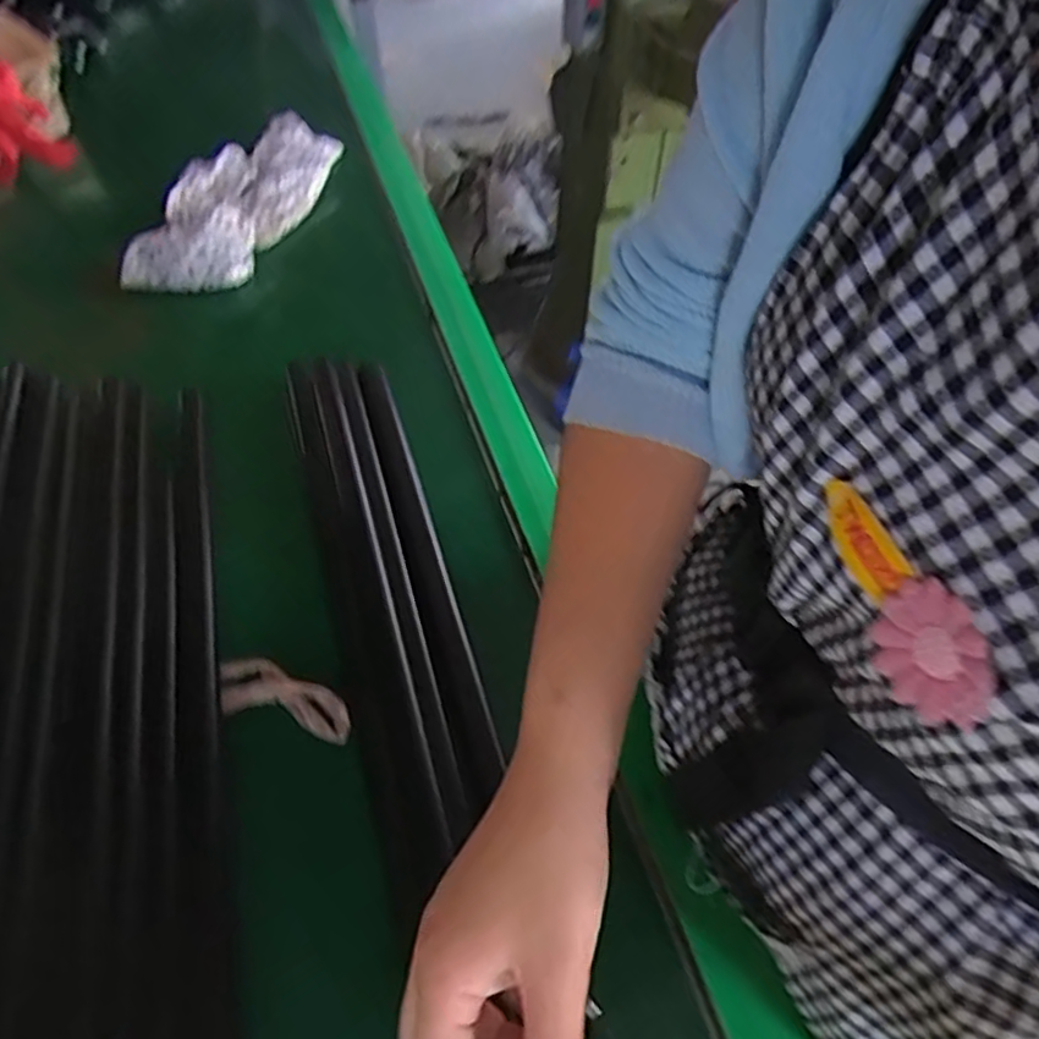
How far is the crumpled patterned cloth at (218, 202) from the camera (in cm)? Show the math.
Edge pixels: (297, 114), (133, 291)
Real span: about 25.7 cm
Apparent span = sqrt((297 - 133)^2 + (291 - 114)^2) = 241 px
Focal length: about 730 px
Distance from the camera = focal length * real span / apparent span = 730 * 25.7 / 241 = 77.8 cm
